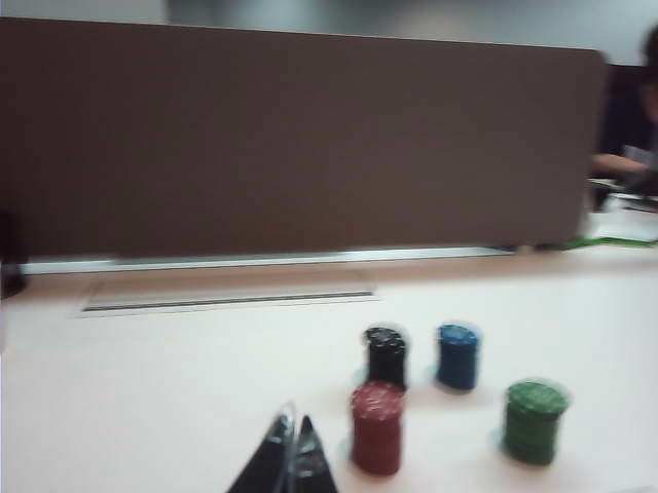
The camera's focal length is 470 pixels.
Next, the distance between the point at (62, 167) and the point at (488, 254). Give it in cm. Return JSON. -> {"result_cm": 67.9}
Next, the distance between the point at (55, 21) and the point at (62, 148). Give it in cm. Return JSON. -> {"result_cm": 15.6}
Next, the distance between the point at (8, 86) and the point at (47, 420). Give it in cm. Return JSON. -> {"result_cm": 43.7}
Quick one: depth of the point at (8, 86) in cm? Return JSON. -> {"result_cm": 58.7}
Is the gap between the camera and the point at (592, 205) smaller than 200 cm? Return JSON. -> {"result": true}
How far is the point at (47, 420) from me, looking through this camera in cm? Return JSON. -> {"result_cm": 38.3}
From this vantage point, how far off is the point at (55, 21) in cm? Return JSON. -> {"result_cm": 57.4}
